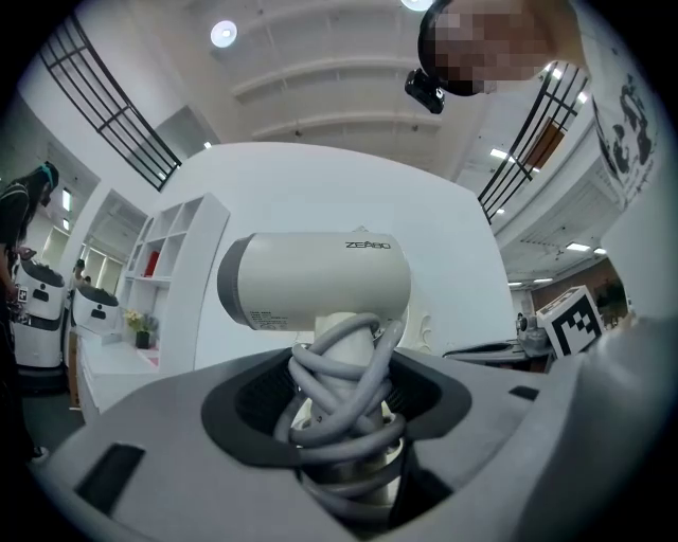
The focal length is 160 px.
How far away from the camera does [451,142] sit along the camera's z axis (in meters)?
3.221

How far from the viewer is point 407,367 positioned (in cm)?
7.3

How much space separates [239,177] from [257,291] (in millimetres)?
1731

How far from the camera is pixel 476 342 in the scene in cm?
60.6

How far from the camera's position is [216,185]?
1.274 metres

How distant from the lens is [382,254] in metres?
0.101

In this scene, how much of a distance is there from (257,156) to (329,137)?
365.8 centimetres

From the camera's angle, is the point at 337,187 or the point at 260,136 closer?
the point at 337,187

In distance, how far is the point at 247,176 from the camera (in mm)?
1243

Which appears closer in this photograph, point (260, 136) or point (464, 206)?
point (464, 206)

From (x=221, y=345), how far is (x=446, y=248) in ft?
4.557

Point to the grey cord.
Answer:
(342, 394)

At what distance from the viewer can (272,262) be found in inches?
3.73

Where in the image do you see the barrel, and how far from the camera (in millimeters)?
(317,281), 95 millimeters

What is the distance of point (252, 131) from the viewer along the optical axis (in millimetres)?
3530

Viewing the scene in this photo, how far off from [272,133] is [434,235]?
5318 mm

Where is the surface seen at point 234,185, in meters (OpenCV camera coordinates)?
(-0.965, -0.784, 1.217)

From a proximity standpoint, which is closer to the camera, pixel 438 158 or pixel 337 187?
pixel 337 187

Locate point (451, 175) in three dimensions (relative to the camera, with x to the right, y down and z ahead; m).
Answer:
(3.410, -2.910, 3.841)
